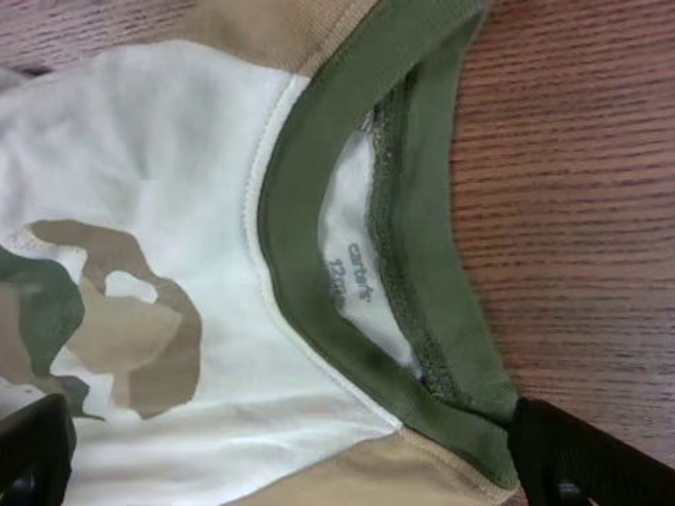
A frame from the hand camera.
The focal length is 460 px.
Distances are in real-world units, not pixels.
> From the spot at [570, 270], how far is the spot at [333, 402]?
Close to 8.2 cm.
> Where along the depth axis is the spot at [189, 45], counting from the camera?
12.5 cm, roughly.
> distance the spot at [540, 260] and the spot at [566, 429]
I'd say 5.8 cm.
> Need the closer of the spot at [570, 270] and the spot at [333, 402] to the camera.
The spot at [570, 270] is closer.
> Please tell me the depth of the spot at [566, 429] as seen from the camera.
About 8.1 cm.
